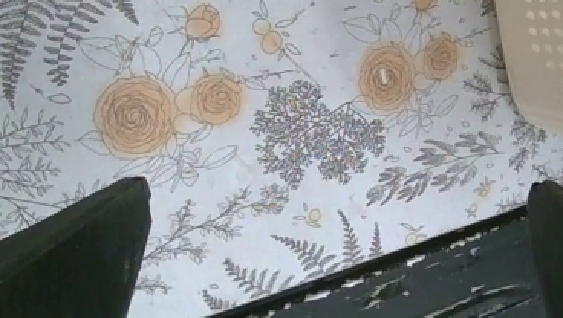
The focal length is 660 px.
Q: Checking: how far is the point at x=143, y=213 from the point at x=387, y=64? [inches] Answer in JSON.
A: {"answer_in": 10.0}
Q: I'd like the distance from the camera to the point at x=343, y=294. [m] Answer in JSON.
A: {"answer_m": 0.399}
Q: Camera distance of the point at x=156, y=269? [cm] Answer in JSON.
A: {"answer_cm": 34.7}
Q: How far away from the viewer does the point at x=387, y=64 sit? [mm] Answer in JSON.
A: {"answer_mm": 383}
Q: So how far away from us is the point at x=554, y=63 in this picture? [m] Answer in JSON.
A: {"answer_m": 0.369}
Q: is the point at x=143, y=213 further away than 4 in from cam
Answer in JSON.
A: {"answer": true}
